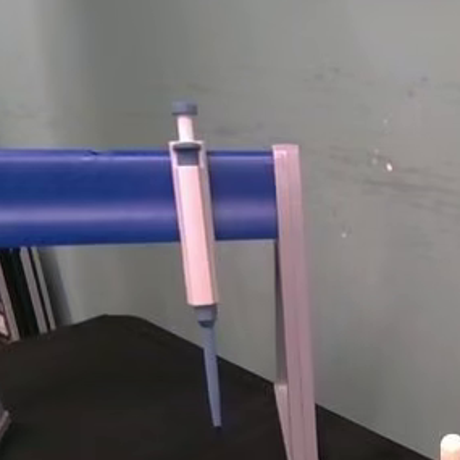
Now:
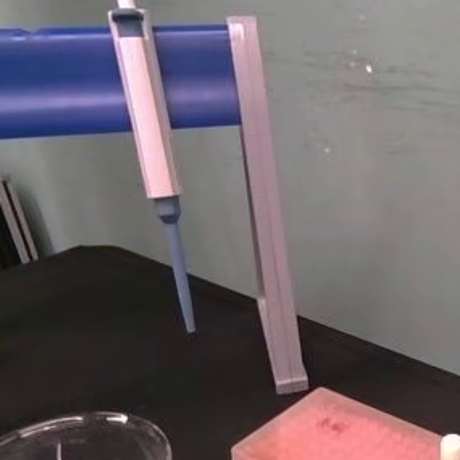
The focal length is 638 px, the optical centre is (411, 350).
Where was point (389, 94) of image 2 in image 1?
[407, 192]
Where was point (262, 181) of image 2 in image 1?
[293, 291]
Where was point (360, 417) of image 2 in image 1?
out of view
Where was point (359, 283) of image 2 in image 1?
[366, 360]
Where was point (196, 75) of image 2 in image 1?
[241, 194]
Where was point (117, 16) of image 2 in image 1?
[177, 148]
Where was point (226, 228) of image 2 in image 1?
[240, 297]
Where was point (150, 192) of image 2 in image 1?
[192, 299]
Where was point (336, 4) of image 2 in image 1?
[363, 107]
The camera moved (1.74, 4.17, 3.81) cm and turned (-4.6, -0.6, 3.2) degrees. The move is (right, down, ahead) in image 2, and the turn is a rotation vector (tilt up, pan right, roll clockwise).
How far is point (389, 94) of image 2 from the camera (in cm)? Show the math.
In image 1: (407, 192)
Lens distortion: small
Without the rotation = (407, 192) rotated by (4.6, 0.6, -3.2) degrees = (403, 137)
Disparity in y = 137 - 94 = 43 px
Pixels from centre = 137 - 350 = -213 px
Depth = (focal length * move down - pixels from centre * move ahead) / disparity = (638 * 4.17 - (-213) * 3.81) / 43 = (2660.46 - (-811.53)) / 43 = 3471.99 / 43 = 80.7 cm
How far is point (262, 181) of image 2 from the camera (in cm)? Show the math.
In image 1: (293, 291)
Lens distortion: small
Without the rotation = (293, 291) rotated by (4.6, 0.6, -3.2) degrees = (294, 246)
Disparity in y = 246 - 181 = 65 px
Pixels from centre = 246 - 350 = -104 px
Depth = (focal length * move down - pixels from centre * move ahead) / disparity = (638 * 4.17 - (-104) * 3.81) / 65 = (2660.46 - (-396.24)) / 65 = 3056.7 / 65 = 47.0 cm
